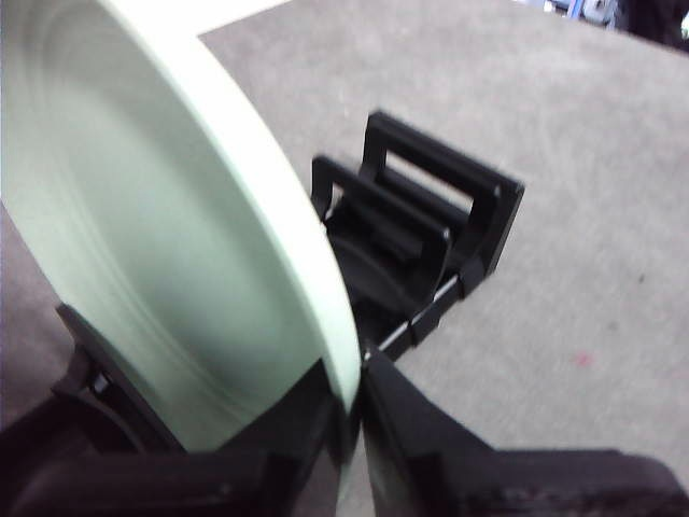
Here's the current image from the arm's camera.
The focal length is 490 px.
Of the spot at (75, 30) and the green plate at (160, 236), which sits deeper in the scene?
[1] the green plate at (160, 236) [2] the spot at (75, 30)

[1]

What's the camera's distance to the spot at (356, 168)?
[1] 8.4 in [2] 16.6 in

[2]

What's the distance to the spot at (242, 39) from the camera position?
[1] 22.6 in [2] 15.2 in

[1]

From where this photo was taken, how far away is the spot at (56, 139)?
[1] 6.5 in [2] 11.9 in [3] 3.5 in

[1]

